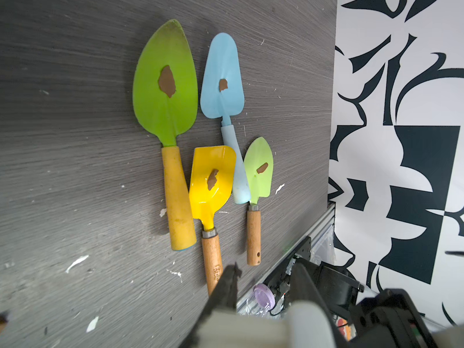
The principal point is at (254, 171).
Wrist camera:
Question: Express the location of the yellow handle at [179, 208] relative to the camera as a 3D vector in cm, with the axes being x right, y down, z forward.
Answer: (-8.3, 3.8, 19.6)

